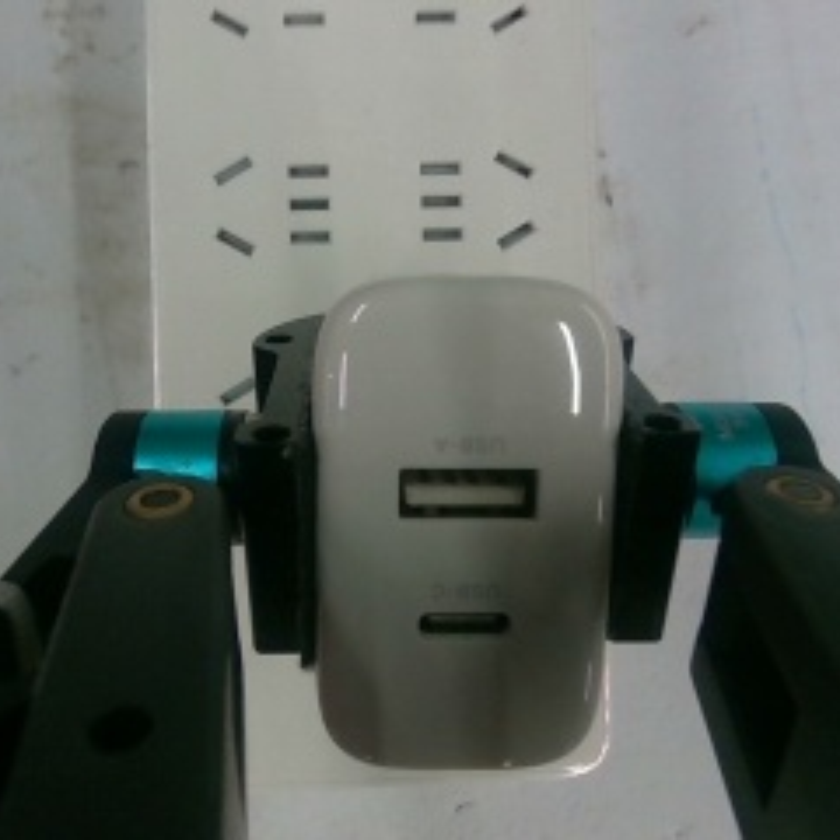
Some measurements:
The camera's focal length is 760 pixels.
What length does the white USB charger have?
Roughly 0.060 m.
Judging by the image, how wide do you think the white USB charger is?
Roughly 0.034 m.
